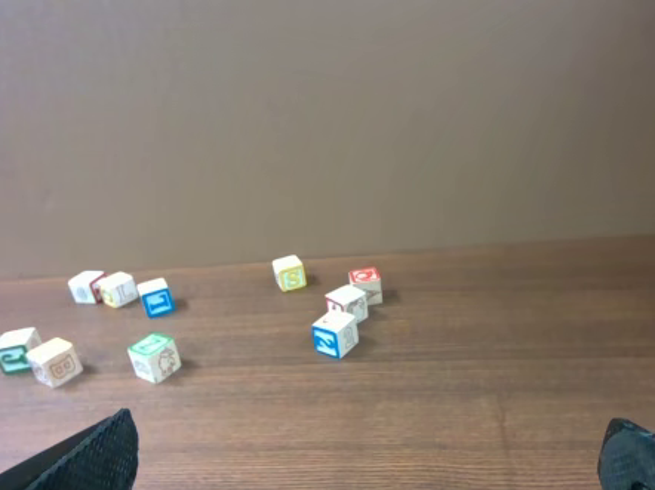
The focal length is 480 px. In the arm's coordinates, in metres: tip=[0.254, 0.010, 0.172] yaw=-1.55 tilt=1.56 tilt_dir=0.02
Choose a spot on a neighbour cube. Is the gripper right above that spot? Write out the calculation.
Neighbour cube: at (154, 356)
Where the gripper would land: below the image
Gap right in the image ~ -0.205 m
Gap up in the image ~ 0.274 m
Image right, in the arm's axes = (cos(yaw), sin(yaw)) = (cos(-1.55), sin(-1.55)) = (0.021, -1.000)
Image up, in the arm's axes = (-sin(yaw), cos(yaw)) = (1.000, 0.021)
Move = gap right * image right + gap up * image up = -0.205 * (0.021, -1.000) + 0.274 * (1.000, 0.021) = (0.270, 0.211) m
New position = tip + move = (0.254, 0.010) + (0.270, 0.211) = (0.524, 0.221) m
Distance to move = sqrt(0.270**2 + 0.211**2) = 0.343 m
Lined up (within 0.02 m)? 0.343 >= 0.02, so no
